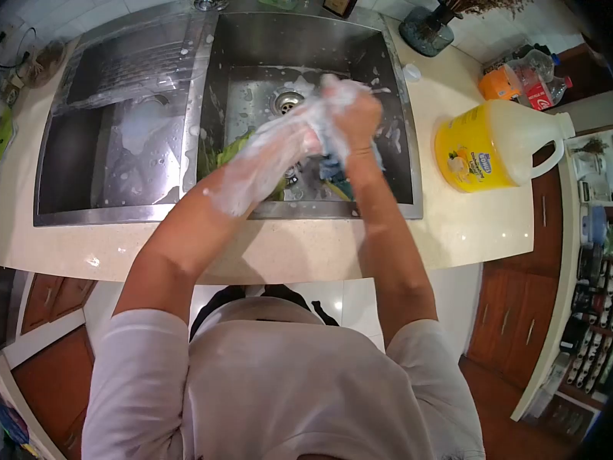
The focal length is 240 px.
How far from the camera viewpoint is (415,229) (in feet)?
1.322

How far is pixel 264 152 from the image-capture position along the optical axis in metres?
0.258

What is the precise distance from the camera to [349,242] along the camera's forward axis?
0.370 meters

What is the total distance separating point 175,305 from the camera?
18.1 centimetres

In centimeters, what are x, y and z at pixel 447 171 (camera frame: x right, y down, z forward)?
(27.1, -11.0, 38.4)

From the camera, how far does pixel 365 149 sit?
29.7 centimetres

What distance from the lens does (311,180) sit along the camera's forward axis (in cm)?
55.0

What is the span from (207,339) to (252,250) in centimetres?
15.8

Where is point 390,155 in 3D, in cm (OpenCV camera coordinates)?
(17.3, -15.1, 44.5)

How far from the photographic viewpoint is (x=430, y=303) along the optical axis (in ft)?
0.923

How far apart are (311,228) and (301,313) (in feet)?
0.492

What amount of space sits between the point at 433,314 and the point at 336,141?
27.0cm

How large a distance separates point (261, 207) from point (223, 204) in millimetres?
106

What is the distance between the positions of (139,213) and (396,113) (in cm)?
68.5

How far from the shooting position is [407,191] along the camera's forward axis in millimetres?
401

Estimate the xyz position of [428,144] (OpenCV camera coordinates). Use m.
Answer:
(0.241, -0.165, 0.399)

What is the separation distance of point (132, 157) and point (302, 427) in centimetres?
65.1

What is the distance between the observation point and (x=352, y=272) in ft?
1.216
